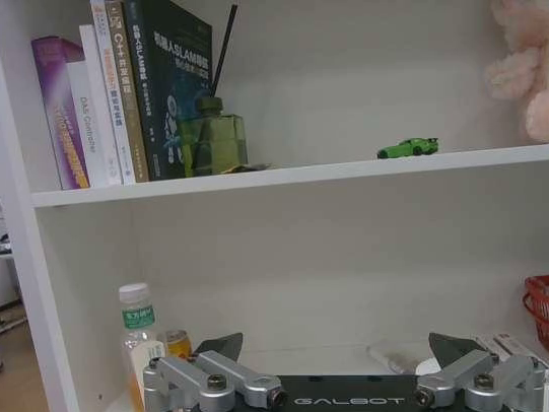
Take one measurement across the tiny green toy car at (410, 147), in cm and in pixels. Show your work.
Actual span: about 7.5 cm
Edges: (380, 150), (438, 145)
Span in pixels = sqrt((438 - 380)^2 + (150 - 145)^2) = 58 px
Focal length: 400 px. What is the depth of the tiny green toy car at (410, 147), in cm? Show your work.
Depth = focal length * actual span / span in pixels = 400 * 7.5 / 58 = 51.7 cm
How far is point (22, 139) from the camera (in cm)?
50.7
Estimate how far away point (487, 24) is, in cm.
65.9
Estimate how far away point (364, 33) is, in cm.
67.4
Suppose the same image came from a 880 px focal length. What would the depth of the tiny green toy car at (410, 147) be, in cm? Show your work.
Depth = focal length * actual span / span in pixels = 880 * 7.5 / 58 = 113.8 cm
